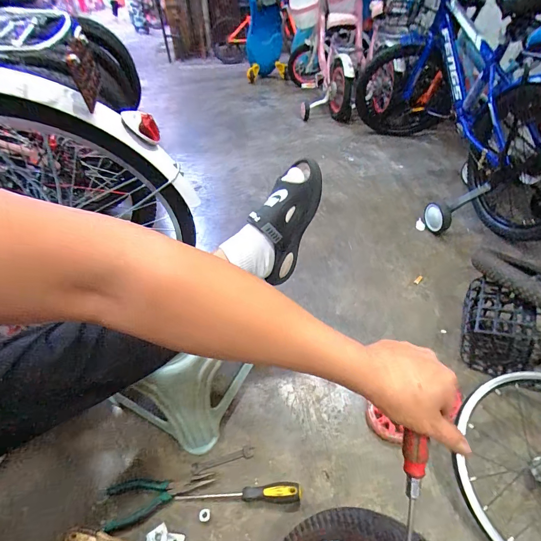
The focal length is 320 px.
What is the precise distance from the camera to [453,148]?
162.7 cm

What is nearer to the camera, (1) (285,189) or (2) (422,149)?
(1) (285,189)

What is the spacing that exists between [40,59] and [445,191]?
4.533ft

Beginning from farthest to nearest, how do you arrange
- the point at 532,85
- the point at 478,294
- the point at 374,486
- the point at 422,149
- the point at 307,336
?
the point at 422,149 > the point at 532,85 > the point at 478,294 > the point at 374,486 > the point at 307,336

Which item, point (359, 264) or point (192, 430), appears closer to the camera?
point (192, 430)

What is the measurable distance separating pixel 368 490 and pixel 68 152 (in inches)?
30.97

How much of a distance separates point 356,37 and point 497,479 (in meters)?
2.276

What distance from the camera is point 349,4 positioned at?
1903 millimetres

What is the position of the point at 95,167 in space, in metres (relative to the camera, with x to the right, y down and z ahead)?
(-0.308, -0.180, 0.558)

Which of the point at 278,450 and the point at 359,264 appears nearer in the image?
the point at 278,450

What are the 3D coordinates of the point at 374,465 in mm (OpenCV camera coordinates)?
(199, 373, 610)

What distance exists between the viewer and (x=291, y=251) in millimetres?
660

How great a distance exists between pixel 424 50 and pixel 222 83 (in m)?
1.520

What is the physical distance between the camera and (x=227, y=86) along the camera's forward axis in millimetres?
2377

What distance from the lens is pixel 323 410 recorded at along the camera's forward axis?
0.685 meters

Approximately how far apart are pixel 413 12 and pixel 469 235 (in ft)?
3.098

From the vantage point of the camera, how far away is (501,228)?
40.52 inches

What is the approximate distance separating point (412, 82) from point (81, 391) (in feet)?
5.827

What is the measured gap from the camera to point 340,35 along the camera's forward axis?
1896 mm

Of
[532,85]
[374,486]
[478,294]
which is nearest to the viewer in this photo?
[374,486]

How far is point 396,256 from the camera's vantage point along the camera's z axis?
3.291 ft

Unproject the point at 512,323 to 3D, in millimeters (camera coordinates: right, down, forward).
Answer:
(484, 105, 636)

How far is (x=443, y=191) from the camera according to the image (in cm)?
133.7
